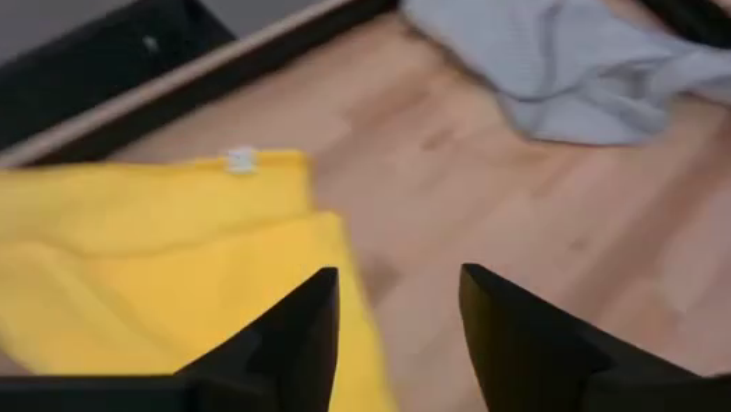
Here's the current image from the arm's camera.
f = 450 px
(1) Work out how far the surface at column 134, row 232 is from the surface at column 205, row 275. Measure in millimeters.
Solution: 64 mm.
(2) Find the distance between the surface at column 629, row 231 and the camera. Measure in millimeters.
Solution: 423 mm.
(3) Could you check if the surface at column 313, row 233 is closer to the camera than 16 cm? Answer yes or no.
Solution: No.
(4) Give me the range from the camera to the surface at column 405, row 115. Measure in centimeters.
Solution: 43.1 cm.
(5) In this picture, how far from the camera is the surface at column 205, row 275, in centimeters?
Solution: 33.1 cm.
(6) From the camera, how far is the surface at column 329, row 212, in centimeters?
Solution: 37.3 cm.
